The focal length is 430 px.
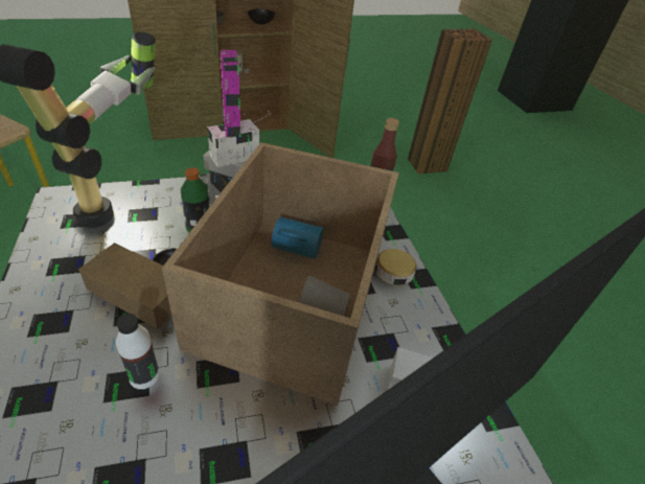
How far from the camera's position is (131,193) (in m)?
1.096

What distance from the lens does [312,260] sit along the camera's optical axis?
3.221 ft

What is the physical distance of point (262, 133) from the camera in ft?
9.383

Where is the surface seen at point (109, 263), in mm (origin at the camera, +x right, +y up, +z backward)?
(-427, -44, -835)

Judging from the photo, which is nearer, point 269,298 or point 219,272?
point 269,298

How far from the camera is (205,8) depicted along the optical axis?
2.248m

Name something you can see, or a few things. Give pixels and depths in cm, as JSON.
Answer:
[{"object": "can", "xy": [395, 267], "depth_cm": 94.9}, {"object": "bottle", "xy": [193, 199], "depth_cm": 93.8}, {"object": "box", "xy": [231, 92], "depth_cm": 91.0}]

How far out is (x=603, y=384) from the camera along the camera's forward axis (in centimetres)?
172.9

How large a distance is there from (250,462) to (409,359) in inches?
11.97

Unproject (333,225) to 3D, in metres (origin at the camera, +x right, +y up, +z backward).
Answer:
(0.025, 0.039, -1.004)

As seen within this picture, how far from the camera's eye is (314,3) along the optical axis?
7.474 ft

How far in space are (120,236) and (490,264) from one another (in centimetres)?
172.3

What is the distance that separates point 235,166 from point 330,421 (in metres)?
0.623

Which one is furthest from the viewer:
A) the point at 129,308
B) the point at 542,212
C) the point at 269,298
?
the point at 542,212

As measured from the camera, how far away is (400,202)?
2.437 m

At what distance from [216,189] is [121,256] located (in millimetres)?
343

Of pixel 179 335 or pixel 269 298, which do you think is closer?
pixel 269 298

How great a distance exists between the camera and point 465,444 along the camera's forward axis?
2.379 feet
